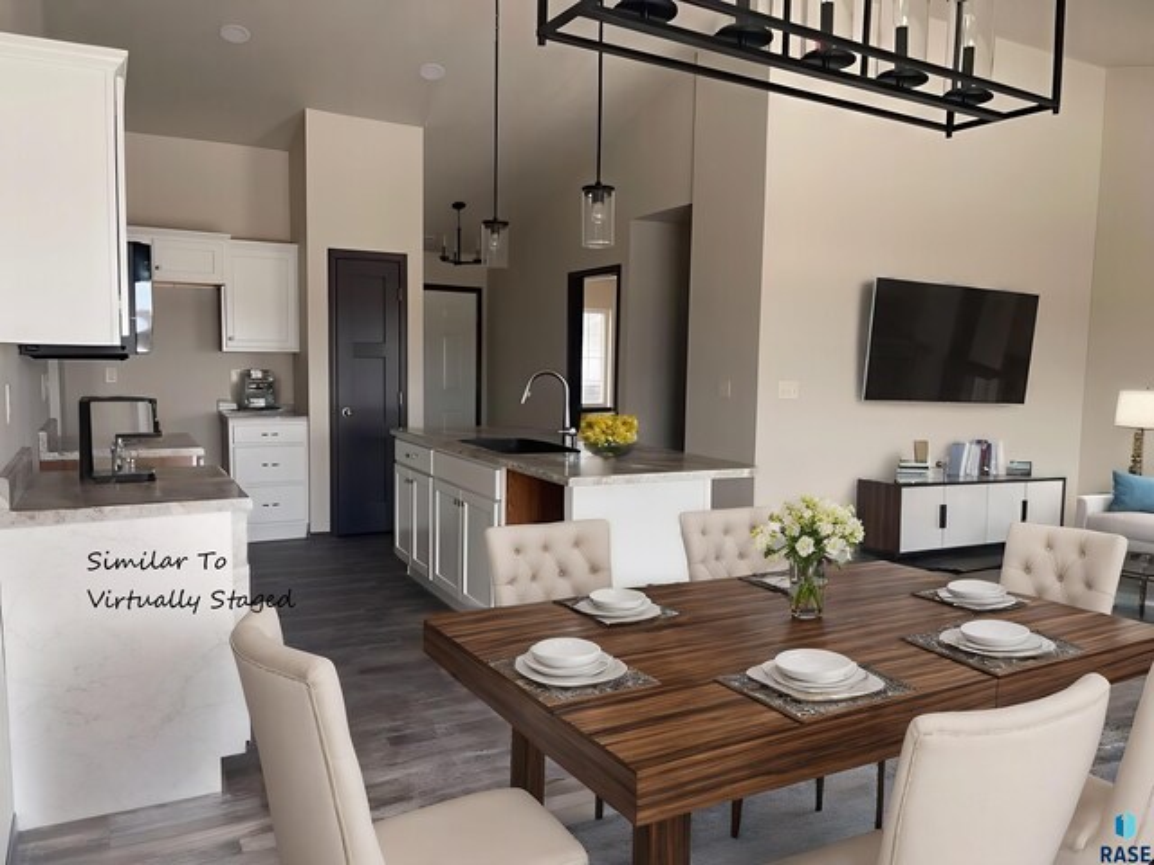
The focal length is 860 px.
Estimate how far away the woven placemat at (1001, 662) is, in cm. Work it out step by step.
Opposite edges: (903, 640), (1080, 653)
Real span: about 38.0 cm
Span in pixels = sqrt((1080 - 903)^2 + (653 - 640)^2) = 177 px
Depth = focal length * real span / span in pixels = 860 * 38.0 / 177 = 184.6 cm
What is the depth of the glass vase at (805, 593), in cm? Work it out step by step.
Opposite edges: (809, 562), (810, 619)
Real span: about 14.0 cm
Span in pixels = sqrt((810 - 809)^2 + (619 - 562)^2) = 57 px
Depth = focal length * real span / span in pixels = 860 * 14.0 / 57 = 211.2 cm
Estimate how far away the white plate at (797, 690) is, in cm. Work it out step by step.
Opposite edges: (745, 675), (886, 684)
Real span: about 26.2 cm
Span in pixels = sqrt((886 - 745)^2 + (684 - 675)^2) = 141 px
Depth = focal length * real span / span in pixels = 860 * 26.2 / 141 = 159.8 cm
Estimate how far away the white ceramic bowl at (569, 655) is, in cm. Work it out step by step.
Opposite edges: (526, 653), (602, 652)
Real span: about 15.0 cm
Span in pixels = sqrt((602 - 526)^2 + (653 - 652)^2) = 76 px
Depth = focal length * real span / span in pixels = 860 * 15.0 / 76 = 169.7 cm
